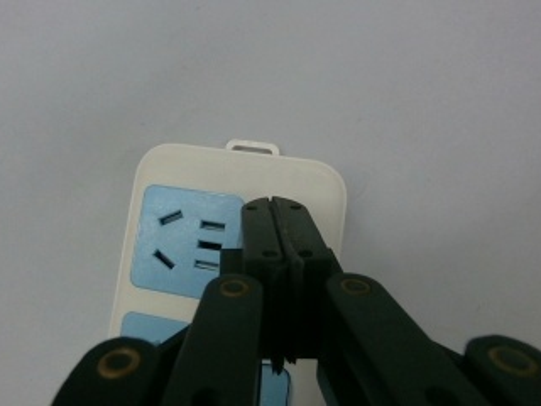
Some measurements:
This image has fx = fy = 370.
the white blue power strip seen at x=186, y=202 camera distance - 0.120 m.
